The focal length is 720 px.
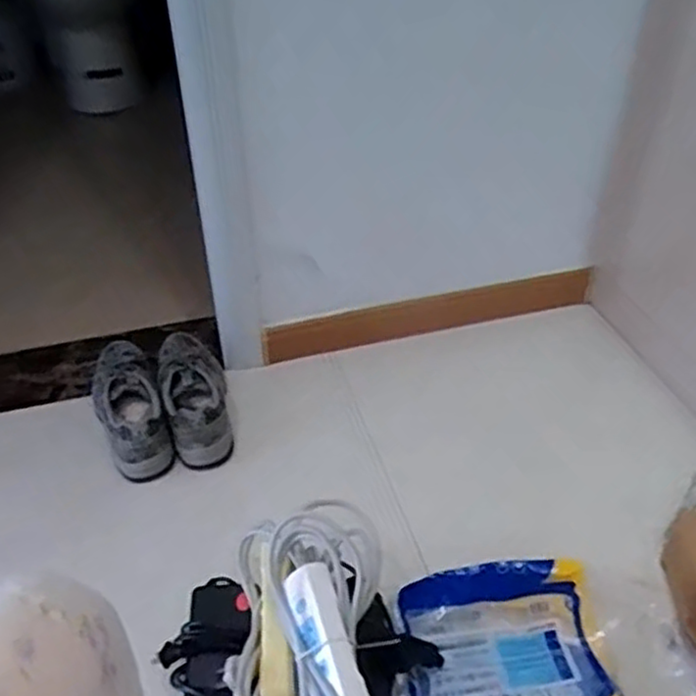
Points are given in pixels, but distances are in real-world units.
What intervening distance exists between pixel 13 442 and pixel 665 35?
1.191 metres

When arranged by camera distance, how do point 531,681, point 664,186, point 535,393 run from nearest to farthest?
1. point 531,681
2. point 664,186
3. point 535,393

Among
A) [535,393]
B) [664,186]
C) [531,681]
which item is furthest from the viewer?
[535,393]

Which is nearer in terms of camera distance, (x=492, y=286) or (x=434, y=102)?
(x=434, y=102)

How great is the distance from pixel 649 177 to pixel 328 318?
57.8 cm

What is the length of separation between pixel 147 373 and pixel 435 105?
0.648 m

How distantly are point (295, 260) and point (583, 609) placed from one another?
0.689m

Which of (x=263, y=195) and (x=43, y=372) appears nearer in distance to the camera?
(x=263, y=195)

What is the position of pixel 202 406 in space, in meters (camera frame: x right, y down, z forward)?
(-0.223, 0.089, 1.105)

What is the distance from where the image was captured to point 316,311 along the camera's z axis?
1276 mm

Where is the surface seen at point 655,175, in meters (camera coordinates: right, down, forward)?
(0.486, -0.272, 1.141)

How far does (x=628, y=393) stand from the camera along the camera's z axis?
1.223m

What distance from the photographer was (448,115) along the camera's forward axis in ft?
3.986

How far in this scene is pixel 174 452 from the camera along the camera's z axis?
3.574 ft

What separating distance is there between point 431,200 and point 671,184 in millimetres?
381

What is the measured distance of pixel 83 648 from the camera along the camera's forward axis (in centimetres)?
36.3

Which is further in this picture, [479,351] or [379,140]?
[479,351]

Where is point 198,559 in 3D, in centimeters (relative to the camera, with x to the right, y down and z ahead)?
(-21.9, 30.9, 105.5)

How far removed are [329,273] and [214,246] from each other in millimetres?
206

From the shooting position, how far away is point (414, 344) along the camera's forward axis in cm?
134.6

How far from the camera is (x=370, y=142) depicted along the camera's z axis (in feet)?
3.850

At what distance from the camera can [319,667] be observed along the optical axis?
693 millimetres

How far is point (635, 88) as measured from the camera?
44.60 inches
